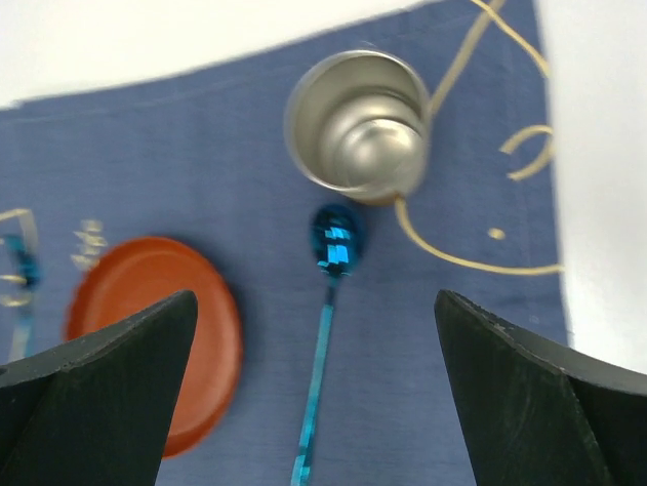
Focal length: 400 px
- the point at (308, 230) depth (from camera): 30.1 cm
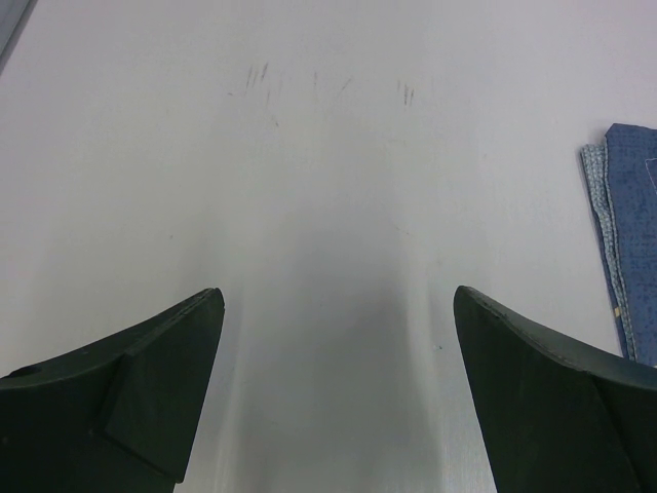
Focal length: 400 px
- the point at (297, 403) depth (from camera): 17.3 cm
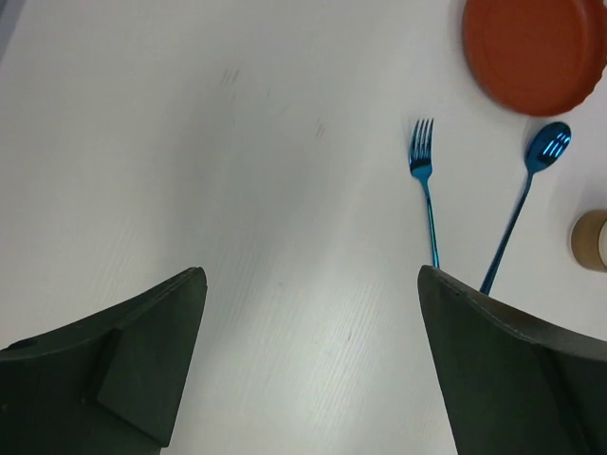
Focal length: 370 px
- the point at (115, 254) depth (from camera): 30.8 cm
